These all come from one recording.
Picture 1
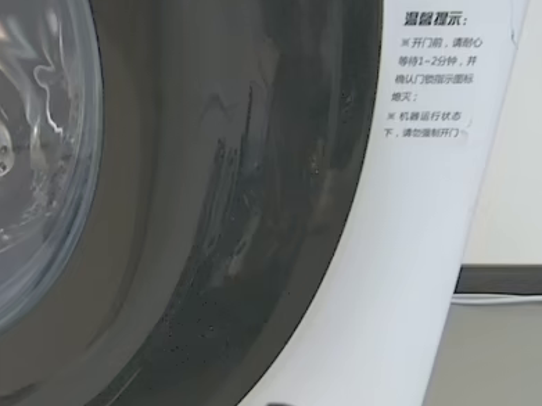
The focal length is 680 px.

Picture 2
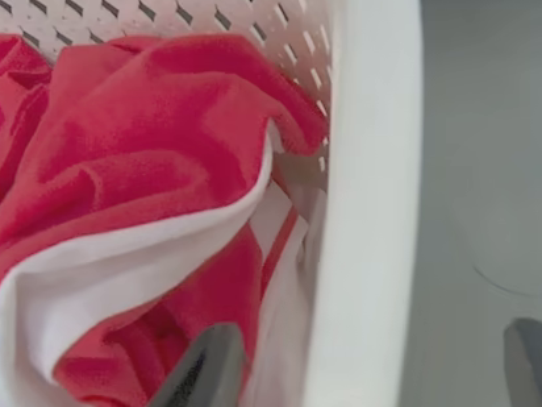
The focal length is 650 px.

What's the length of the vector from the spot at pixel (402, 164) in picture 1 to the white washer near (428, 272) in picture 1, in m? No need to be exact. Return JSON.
{"estimate_m": 0.06}
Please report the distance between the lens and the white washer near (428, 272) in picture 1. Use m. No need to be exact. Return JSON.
{"estimate_m": 0.35}
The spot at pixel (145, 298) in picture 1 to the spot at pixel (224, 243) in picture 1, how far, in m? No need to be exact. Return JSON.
{"estimate_m": 0.05}
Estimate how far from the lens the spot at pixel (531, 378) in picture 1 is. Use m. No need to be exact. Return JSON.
{"estimate_m": 0.84}
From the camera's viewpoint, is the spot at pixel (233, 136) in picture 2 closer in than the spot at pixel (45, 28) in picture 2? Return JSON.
{"estimate": true}
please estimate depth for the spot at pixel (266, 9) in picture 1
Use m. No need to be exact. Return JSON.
{"estimate_m": 0.26}
